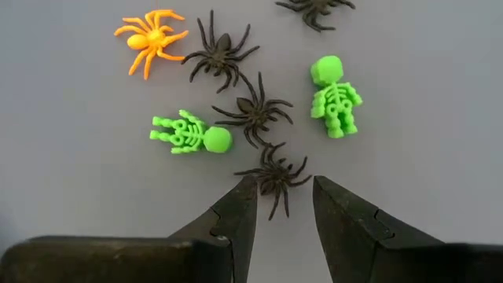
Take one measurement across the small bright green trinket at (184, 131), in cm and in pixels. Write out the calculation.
Physical size ≈ 3.3 cm
Opposite edges: (150, 132), (228, 130)
Apparent size = √((228 − 150)² + (132 − 130)²) = 78 px
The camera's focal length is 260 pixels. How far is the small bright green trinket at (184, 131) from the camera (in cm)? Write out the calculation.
Distance from the camera = focal length × physical size / apparent size = 260 × 3.3 / 78 = 11.0 cm
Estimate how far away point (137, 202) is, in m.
0.111
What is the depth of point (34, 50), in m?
0.109
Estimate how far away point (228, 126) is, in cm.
11.0
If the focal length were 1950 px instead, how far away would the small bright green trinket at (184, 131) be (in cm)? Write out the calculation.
Distance from the camera = focal length × physical size / apparent size = 1950 × 3.3 / 78 = 82.5 cm
